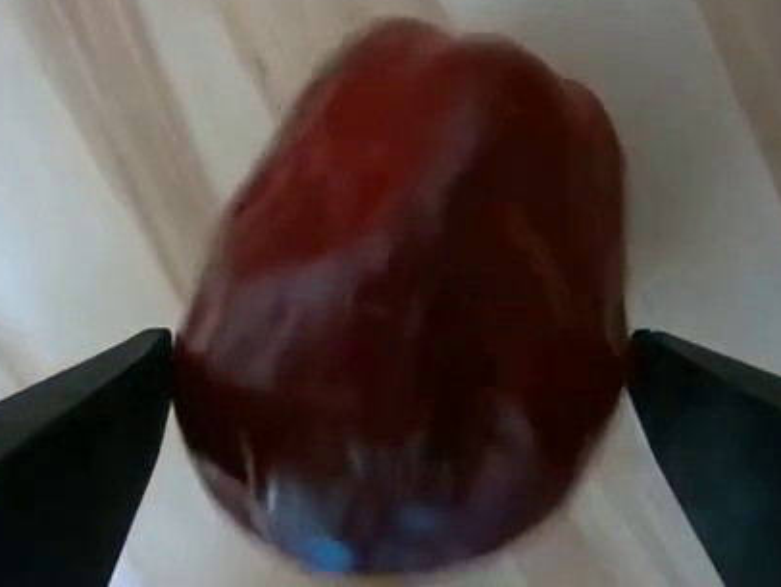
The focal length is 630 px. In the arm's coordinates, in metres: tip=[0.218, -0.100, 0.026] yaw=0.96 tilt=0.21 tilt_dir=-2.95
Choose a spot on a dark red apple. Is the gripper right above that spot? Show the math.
Dark red apple: pixel (399, 280)
Spot straight below the gripper: (405, 355)
Gap right in the picture ≈ 0.001 m
Gap up in the picture ≈ 0.020 m
Picture right, in the arm's axes = (cos(yaw), sin(yaw)) = (cos(0.96), sin(0.96)) = (0.574, 0.819)
Picture up, in the arm's axes = (-sin(yaw), cos(yaw)) = (-0.819, 0.574)
Move = gap right × picture right + gap up × picture up = 0.001 × (0.574, 0.819) + 0.020 × (-0.819, 0.574) = (-0.016, 0.012) m
Target = tip + move = (0.218, -0.100) + (-0.016, 0.012) = (0.202, -0.088) m
Length of the move = √((-0.016)² + 0.012²) = 0.02000 m
Lined up (within 0.02 m)? 0.02000 ≥ 0.02, so no
